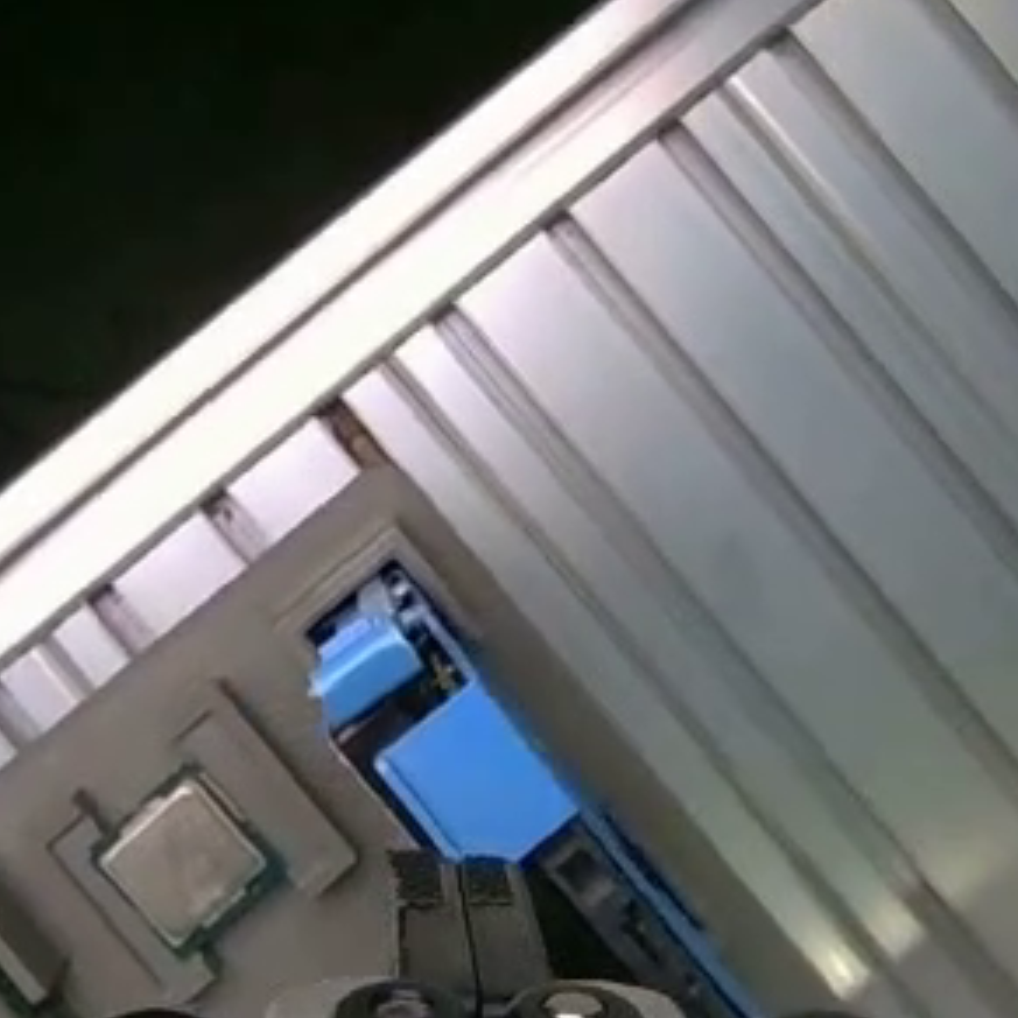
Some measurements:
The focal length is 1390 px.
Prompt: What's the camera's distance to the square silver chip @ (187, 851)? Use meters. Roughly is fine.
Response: Estimated at 0.35 meters.

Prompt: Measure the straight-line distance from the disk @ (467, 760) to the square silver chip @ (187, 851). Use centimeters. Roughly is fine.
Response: The distance is about 16 centimeters.

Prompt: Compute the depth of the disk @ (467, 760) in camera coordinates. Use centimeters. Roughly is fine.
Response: It's 21 centimeters away.

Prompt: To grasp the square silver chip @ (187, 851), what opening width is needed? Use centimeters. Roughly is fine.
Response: Somewhere near 3 centimeters.

